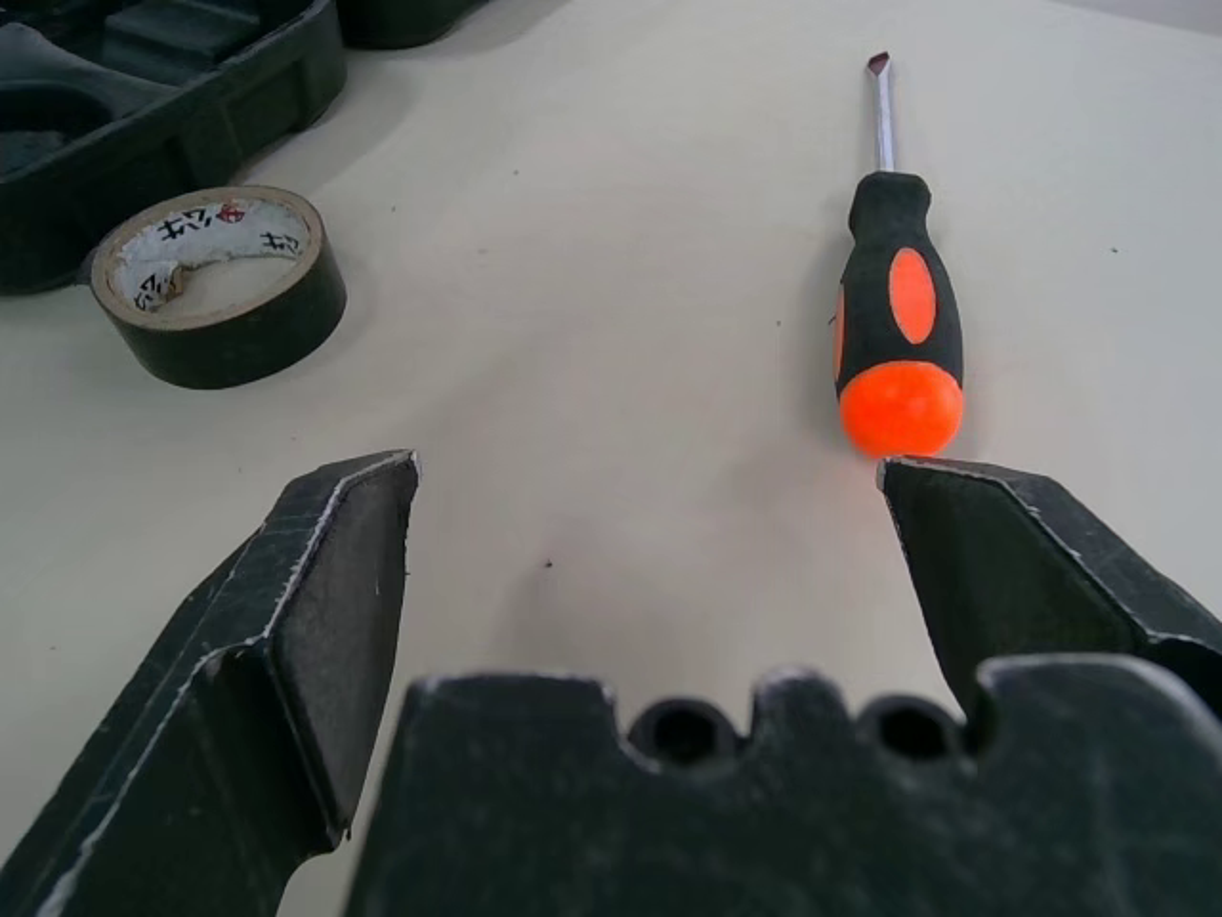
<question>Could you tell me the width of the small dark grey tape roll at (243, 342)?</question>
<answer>Around 1.8 inches.</answer>
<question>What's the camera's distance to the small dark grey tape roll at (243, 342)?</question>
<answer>Around 6.3 inches.</answer>
